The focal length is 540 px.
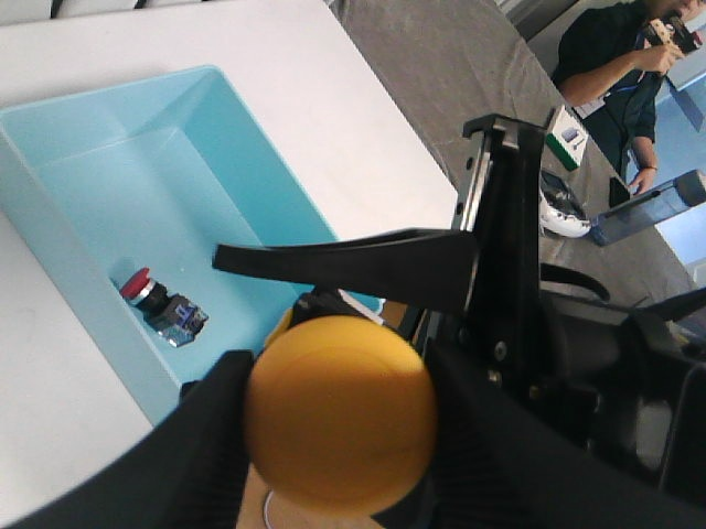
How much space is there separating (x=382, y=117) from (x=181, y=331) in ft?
1.821

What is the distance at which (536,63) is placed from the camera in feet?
5.052

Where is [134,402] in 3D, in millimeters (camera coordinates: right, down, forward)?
(-196, 145, 486)

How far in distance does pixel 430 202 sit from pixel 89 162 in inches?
21.14

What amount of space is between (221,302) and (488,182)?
1.504 ft

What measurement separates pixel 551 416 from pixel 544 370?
12 millimetres

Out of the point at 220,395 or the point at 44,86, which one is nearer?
the point at 220,395

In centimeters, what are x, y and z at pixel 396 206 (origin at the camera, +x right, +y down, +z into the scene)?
(6.8, -5.2, 84.6)

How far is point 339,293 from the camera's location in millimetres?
158

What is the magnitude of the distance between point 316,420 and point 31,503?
425mm

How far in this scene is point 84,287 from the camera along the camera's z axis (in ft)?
1.452

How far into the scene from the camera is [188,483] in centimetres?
7.2

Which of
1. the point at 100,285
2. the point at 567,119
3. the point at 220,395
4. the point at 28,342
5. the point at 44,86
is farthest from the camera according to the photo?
the point at 567,119

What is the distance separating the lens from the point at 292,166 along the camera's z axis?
28.91 inches

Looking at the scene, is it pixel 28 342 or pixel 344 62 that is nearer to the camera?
pixel 28 342

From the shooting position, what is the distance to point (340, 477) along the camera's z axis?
0.319 ft

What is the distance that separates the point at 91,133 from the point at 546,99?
1256mm

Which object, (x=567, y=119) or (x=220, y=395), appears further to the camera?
(x=567, y=119)

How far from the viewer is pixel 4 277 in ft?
1.515

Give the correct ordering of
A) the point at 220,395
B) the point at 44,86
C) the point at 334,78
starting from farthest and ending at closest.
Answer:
the point at 334,78 > the point at 44,86 > the point at 220,395

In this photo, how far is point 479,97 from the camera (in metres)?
1.212

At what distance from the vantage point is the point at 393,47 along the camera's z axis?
1054 millimetres

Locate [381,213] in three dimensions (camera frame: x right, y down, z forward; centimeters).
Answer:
(4.2, -4.1, 81.6)
